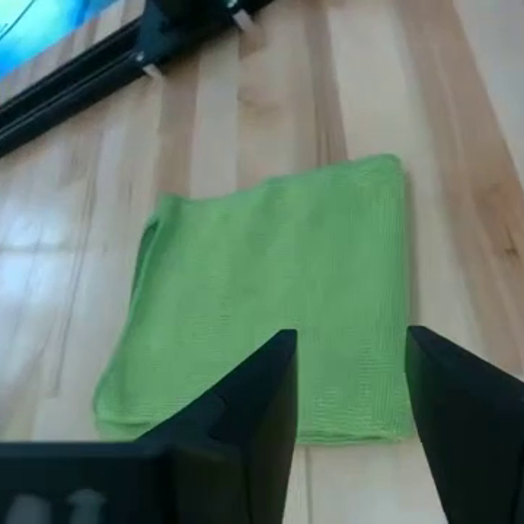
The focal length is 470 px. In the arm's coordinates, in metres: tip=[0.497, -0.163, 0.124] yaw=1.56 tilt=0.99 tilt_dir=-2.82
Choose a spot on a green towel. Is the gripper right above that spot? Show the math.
Green towel: pixel (267, 259)
Spot straight below the gripper: (461, 451)
Gap right in the picture ≈ -0.098 m
Gap up in the picture ≈ 0.123 m
Picture right, in the arm's axes = (cos(yaw), sin(yaw)) = (cos(1.56), sin(1.56)) = (0.011, 1.000)
Picture up, in the arm's axes = (-sin(yaw), cos(yaw)) = (-1.000, 0.011)
Move = gap right × picture right + gap up × picture up = -0.098 × (0.011, 1.000) + 0.123 × (-1.000, 0.011) = (-0.124, -0.097) m
Goal = tip + move = (0.497, -0.163) + (-0.124, -0.097) = (0.373, -0.260) m
Length of the move = √((-0.124)² + (-0.097)²) = 0.157 m
Lined up (within 0.02 m)? 0.157 ≥ 0.02, so no
